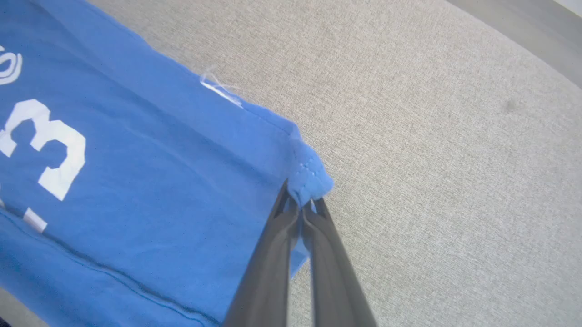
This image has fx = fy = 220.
Question: Find the distance between point column 264, row 99 and point column 307, row 72. Answer in m. A rough figure will do. Format: JSON
Answer: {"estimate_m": 0.04}

Question: Find the distance between point column 76, row 52 and point column 391, row 247. Answer in m. A rough figure will do. Format: JSON
Answer: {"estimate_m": 0.30}

Question: Find the distance between point column 67, row 298 and point column 245, row 81. Answer in m. A rough figure will do. Format: JSON
Answer: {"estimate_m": 0.21}

